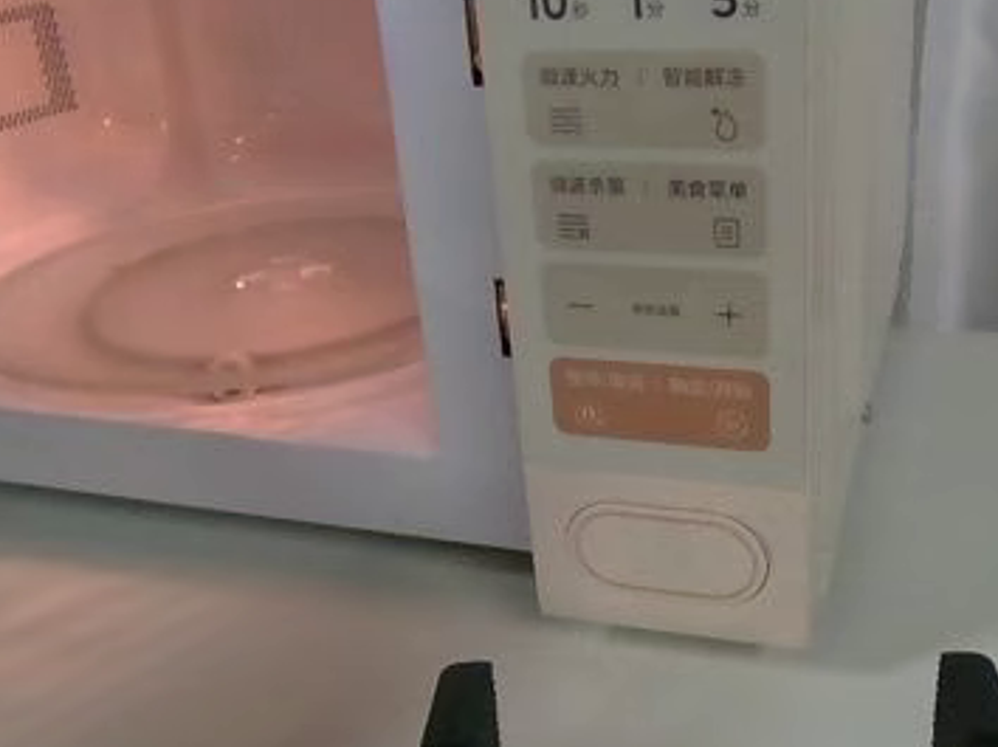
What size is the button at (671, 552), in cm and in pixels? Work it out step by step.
True size: about 5.6 cm
Opposite edges: (571, 539), (767, 565)
Apparent size = sqrt((767 - 571)^2 + (565 - 539)^2) = 198 px
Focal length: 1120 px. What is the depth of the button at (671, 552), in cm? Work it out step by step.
Depth = focal length * true size / apparent size = 1120 * 5.6 / 198 = 31.7 cm
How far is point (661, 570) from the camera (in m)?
0.313
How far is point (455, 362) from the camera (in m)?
0.308
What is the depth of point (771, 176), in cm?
25.9
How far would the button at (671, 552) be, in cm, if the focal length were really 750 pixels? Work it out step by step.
Depth = focal length * true size / apparent size = 750 * 5.6 / 198 = 21.2 cm
